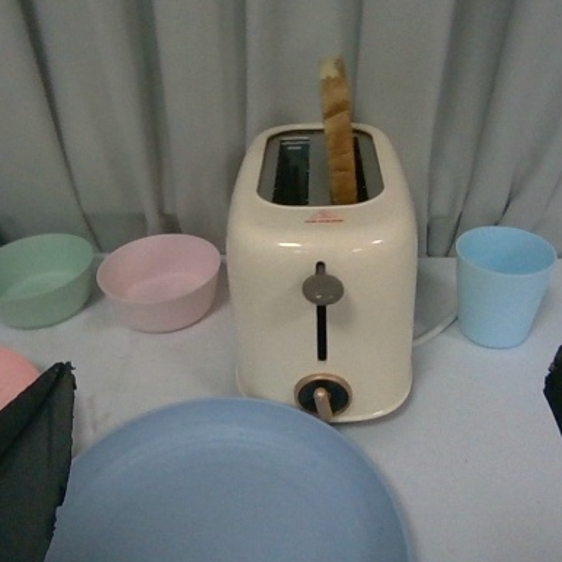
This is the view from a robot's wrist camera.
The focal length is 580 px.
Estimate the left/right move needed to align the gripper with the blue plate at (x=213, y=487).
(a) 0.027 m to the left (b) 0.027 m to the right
(a)
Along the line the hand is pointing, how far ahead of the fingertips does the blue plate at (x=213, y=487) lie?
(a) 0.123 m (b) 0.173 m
(b)
